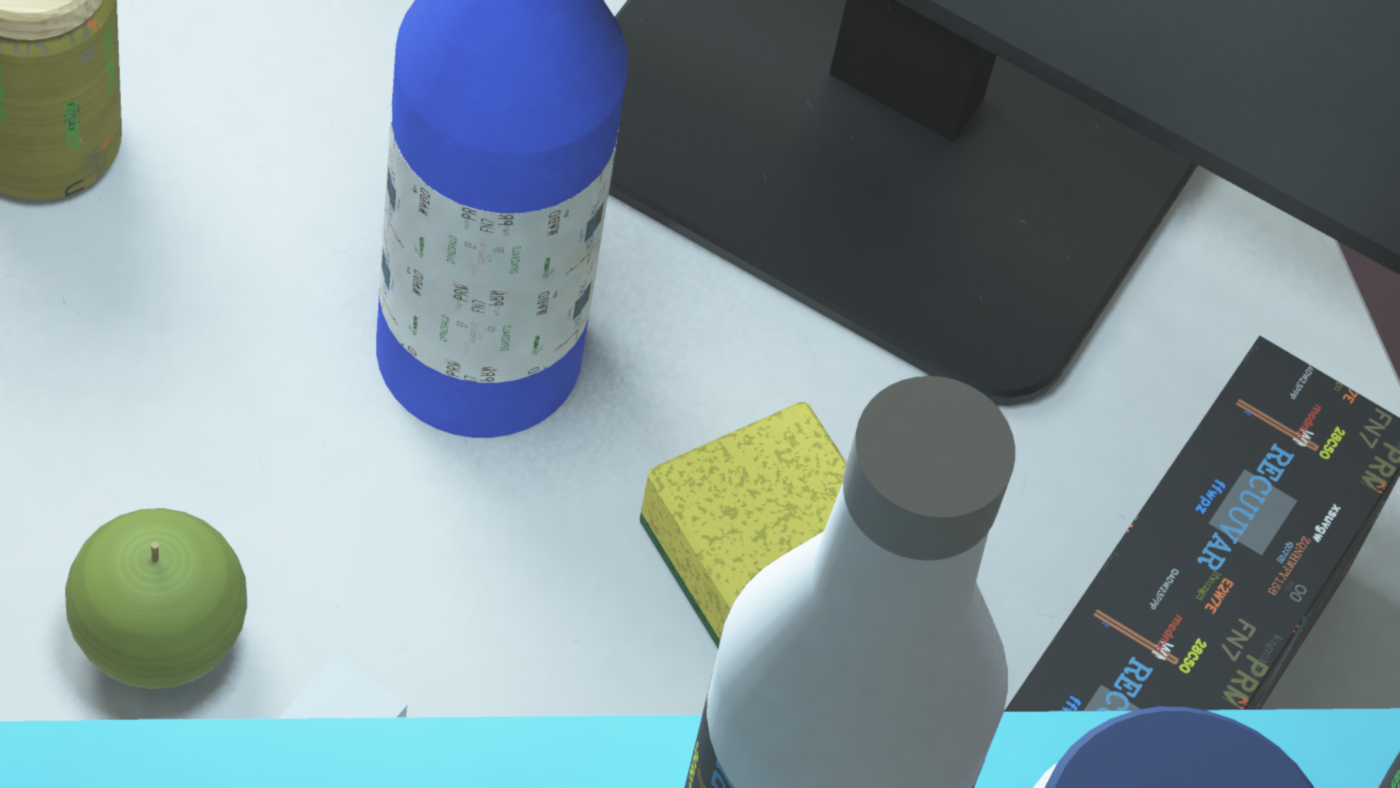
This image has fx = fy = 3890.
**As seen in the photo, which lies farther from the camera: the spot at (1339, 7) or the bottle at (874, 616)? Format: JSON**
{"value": "spot at (1339, 7)"}

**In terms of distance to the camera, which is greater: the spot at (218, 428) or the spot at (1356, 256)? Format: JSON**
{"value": "spot at (1356, 256)"}

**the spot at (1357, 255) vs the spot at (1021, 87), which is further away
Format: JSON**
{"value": "spot at (1357, 255)"}

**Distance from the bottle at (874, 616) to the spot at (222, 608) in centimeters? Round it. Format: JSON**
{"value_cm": 60}

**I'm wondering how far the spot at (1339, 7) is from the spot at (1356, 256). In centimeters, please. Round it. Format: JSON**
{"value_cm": 104}

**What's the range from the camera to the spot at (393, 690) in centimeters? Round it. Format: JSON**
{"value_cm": 135}

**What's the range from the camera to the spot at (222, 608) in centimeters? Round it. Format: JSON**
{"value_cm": 131}

